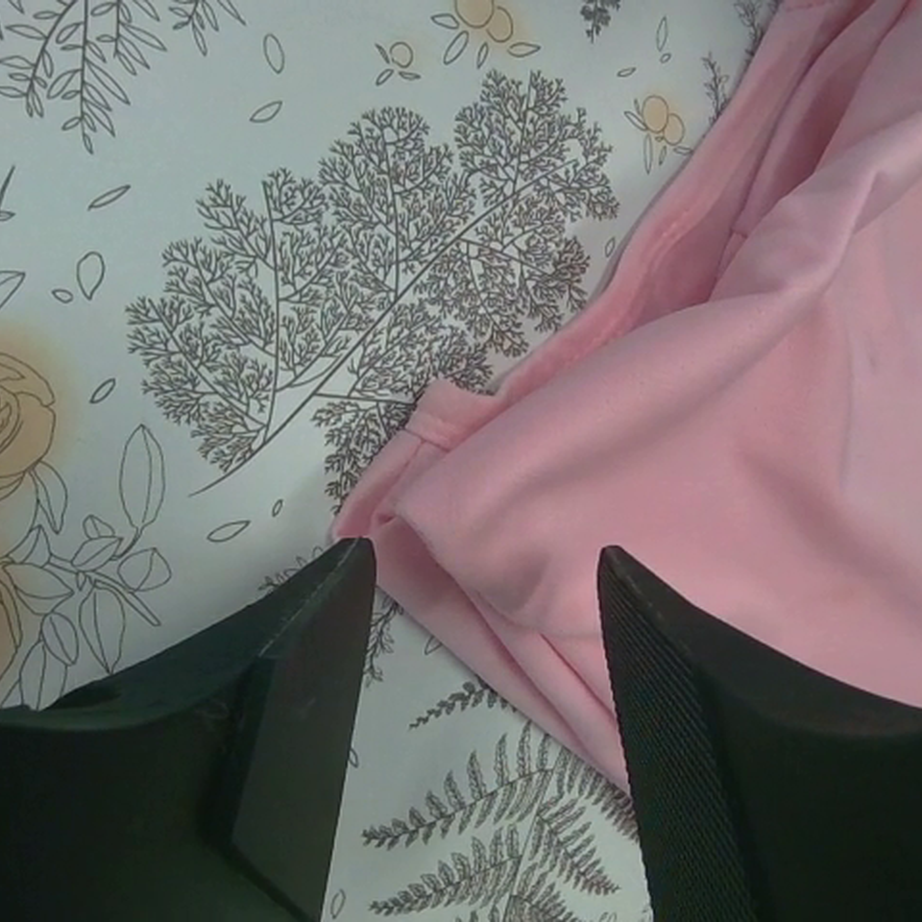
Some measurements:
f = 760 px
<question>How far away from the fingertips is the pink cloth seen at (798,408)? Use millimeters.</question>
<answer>Roughly 98 millimetres.</answer>
